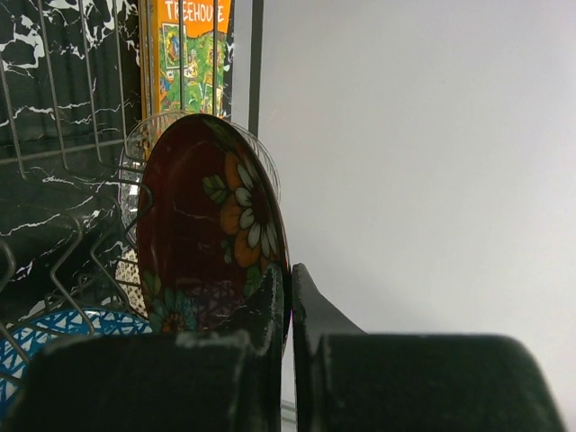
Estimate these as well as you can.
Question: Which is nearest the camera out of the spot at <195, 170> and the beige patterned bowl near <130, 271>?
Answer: The spot at <195, 170>.

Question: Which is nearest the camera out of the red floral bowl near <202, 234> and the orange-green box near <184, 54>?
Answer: The red floral bowl.

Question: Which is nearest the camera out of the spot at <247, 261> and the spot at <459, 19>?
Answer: The spot at <247, 261>.

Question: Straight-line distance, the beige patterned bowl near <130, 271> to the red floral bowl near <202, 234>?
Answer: ~188 mm.

